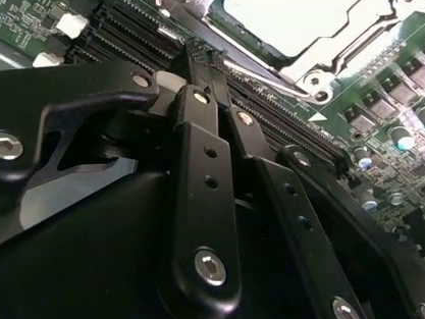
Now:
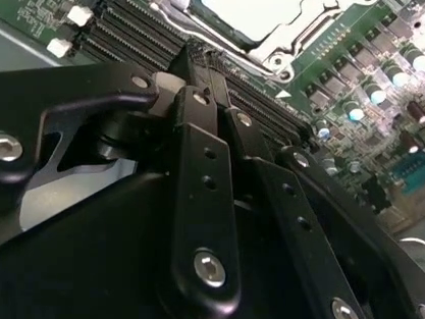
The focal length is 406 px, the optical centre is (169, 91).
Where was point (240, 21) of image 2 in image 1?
[270, 35]
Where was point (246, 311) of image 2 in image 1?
on the gripper
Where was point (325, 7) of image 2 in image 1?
[379, 16]
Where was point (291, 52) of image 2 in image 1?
[332, 70]
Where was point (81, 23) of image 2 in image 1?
[73, 35]
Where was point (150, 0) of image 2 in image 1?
[160, 6]
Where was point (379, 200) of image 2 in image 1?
out of view
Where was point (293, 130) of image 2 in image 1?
[326, 158]
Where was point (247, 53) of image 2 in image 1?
[278, 71]
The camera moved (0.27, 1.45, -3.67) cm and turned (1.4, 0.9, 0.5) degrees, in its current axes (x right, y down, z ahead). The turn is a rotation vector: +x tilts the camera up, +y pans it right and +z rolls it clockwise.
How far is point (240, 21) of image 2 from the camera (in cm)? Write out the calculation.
Same point in image 1: (270, 35)
Lens distortion: small
With the camera's turn undone = (270, 35) rotated by (-1.4, -0.9, -0.5) degrees = (263, 44)
Disparity in x = 263 - 240 = 23 px
Pixels from centre = 263 - 169 = 94 px
Depth = (focal length * move right - pixels from centre * move ahead) / disparity = (406 * 0.27 - 94 * (-3.67)) / 23 = (109.62 - (-344.98)) / 23 = 454.6 / 23 = 19.8 cm
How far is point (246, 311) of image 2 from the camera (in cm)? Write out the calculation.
Same point in image 1: it moves with the camera, so can't triangulate
Depth ≈ 6.5 cm
